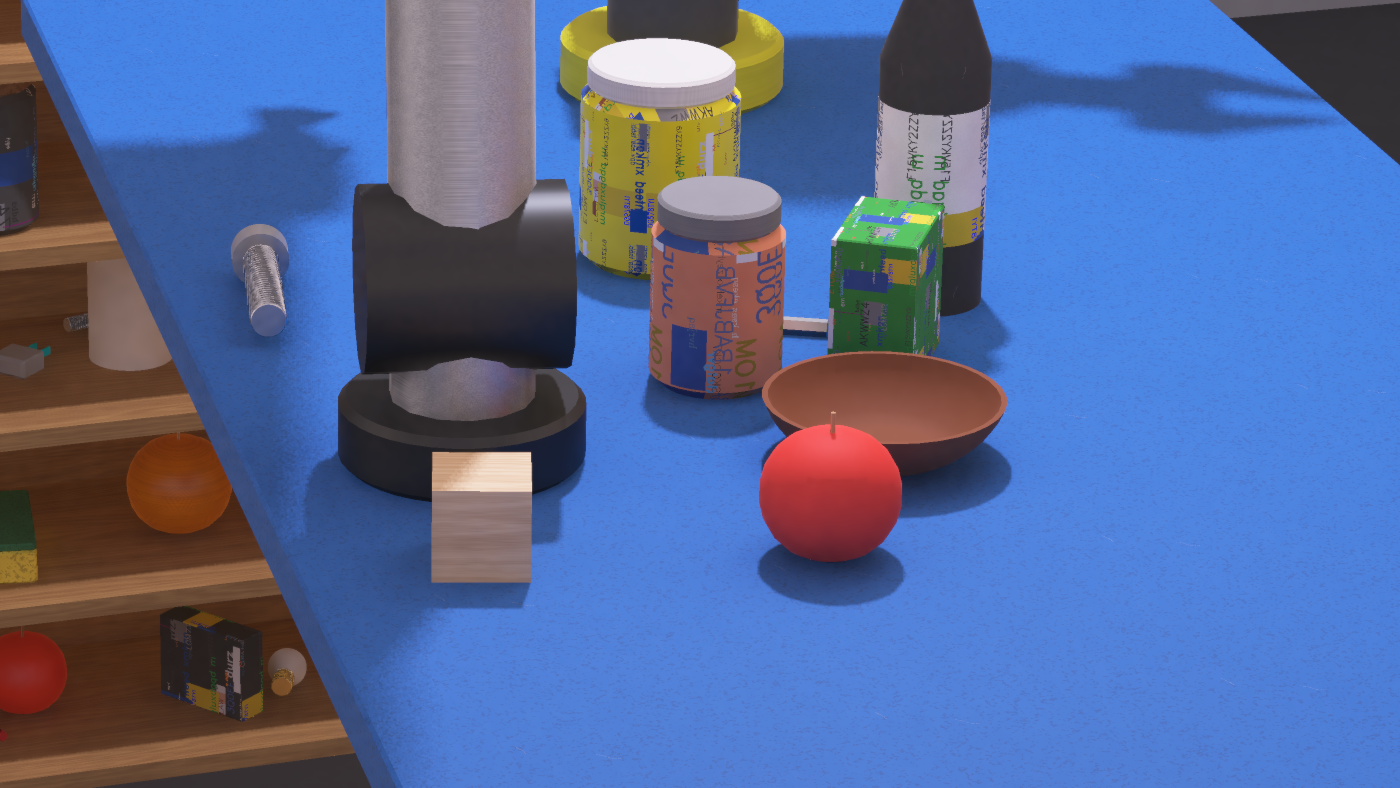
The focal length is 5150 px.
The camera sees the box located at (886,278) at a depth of 8.7 ft.
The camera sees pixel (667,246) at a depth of 8.7 ft.
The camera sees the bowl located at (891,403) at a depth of 8.6 ft.
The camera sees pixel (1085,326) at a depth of 9.1 ft.
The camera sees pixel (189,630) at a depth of 13.4 ft.
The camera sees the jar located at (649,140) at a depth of 9.1 ft.
